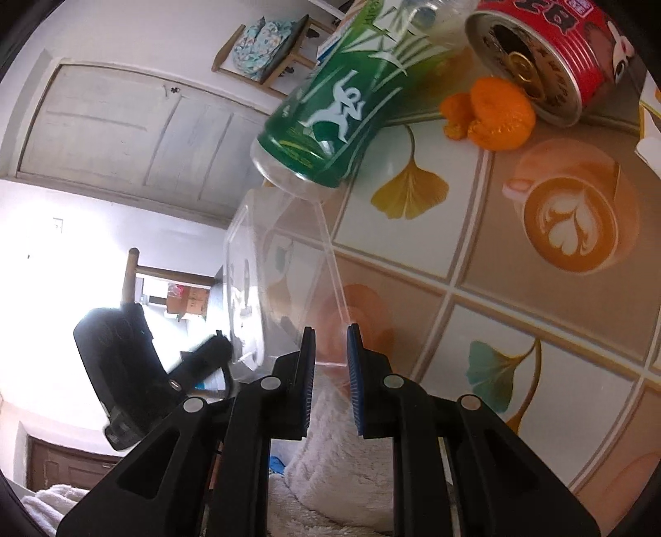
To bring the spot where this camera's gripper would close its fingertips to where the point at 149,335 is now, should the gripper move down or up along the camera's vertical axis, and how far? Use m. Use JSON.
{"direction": "down", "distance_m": 0.026}

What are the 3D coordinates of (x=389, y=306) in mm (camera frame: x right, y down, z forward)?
(30, 16, 121)

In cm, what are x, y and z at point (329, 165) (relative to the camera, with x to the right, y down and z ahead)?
(0.1, -6.6, 14.6)

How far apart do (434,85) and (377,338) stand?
15.7 centimetres

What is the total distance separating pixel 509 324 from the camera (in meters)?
0.074

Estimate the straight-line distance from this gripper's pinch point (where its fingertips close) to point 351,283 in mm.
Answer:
37

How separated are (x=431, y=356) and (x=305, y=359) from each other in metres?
0.052

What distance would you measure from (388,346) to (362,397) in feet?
0.151

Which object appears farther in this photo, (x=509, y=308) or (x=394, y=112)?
(x=394, y=112)

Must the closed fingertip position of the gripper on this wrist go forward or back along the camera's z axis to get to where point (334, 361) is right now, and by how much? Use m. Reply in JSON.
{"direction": "forward", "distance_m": 0.021}

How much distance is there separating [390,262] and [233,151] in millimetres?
1717

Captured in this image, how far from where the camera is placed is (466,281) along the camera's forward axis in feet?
0.301

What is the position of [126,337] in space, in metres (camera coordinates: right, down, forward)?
(-0.182, 0.058, 0.172)

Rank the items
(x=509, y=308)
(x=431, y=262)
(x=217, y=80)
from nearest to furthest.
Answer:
(x=509, y=308)
(x=431, y=262)
(x=217, y=80)

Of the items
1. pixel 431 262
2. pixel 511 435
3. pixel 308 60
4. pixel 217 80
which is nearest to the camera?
pixel 511 435

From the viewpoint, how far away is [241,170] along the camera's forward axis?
61.55 inches

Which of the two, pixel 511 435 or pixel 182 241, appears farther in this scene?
pixel 182 241

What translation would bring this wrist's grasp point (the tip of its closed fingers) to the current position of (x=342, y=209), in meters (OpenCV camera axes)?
(0.009, -0.079, 0.038)

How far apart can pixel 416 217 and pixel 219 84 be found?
1.734 m

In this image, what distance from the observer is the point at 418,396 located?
70mm

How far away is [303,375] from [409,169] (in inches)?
4.53

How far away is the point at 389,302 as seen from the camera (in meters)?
0.121

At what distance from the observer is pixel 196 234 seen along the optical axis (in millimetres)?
1419

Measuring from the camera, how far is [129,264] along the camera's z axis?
22.28 inches

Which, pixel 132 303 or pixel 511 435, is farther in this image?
pixel 132 303

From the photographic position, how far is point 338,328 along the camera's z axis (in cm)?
15.1

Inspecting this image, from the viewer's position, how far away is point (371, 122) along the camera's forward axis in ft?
0.437
